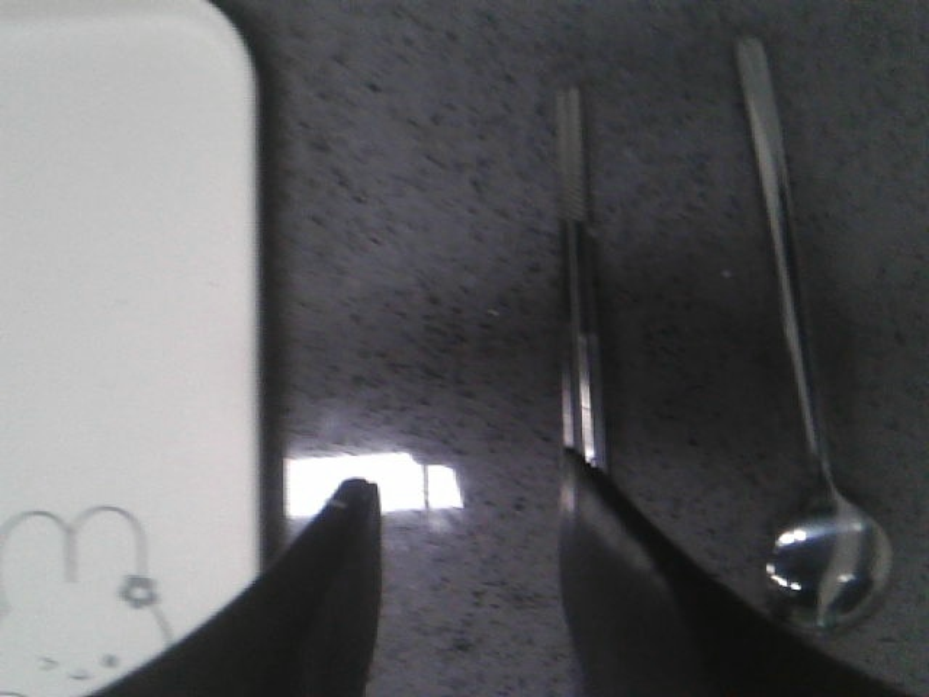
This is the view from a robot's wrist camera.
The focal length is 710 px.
the spoon at (828, 569) along-axis offset from the gripper tips - 3 in
the spoon at (828, 569) offset from gripper (L/R) - right 4 in
Camera frame vertical offset sign from the gripper's centerline for the spoon at (828, 569) - down
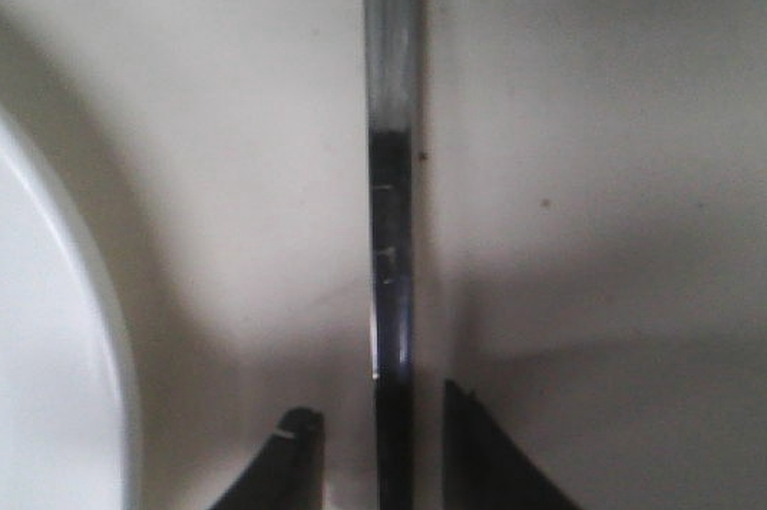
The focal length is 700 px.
the white plate at (25, 387) offset from gripper (L/R) - left 3 in
